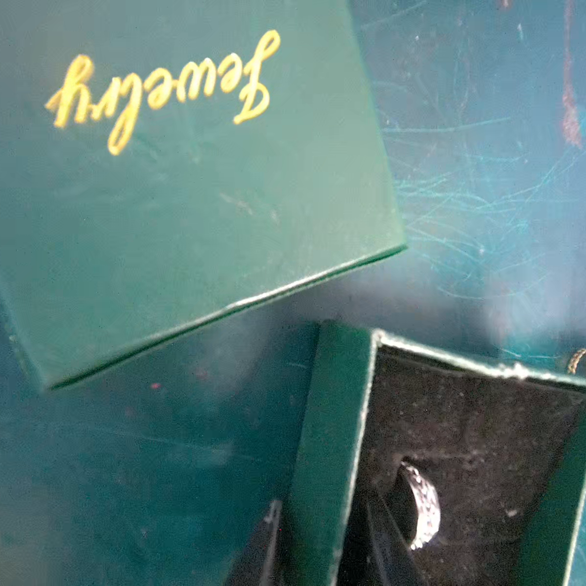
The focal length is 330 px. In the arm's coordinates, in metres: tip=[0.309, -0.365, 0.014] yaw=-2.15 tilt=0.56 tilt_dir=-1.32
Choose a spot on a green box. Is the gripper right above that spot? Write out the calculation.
Green box: at (346, 352)
Where the gripper would land: (324, 496)
Gap right in the picture ≈ -0.001 m
Gap up in the picture ≈ 0.041 m
Picture right, in the arm's axes = (cos(yaw), sin(yaw)) = (cos(-2.15), sin(-2.15)) = (-0.547, -0.837)
Picture up, in the arm's axes = (-sin(yaw), cos(yaw)) = (0.837, -0.547)
Move = gap right × picture right + gap up × picture up = -0.001 × (-0.547, -0.837) + 0.041 × (0.837, -0.547) = (0.035, -0.022) m
Target = tip + move = (0.309, -0.365) + (0.035, -0.022) = (0.344, -0.387) m
Distance to move = √(0.035² + (-0.022)²) = 0.041 m
Lined up (within 0.02 m)? 0.041 ≥ 0.02, so no
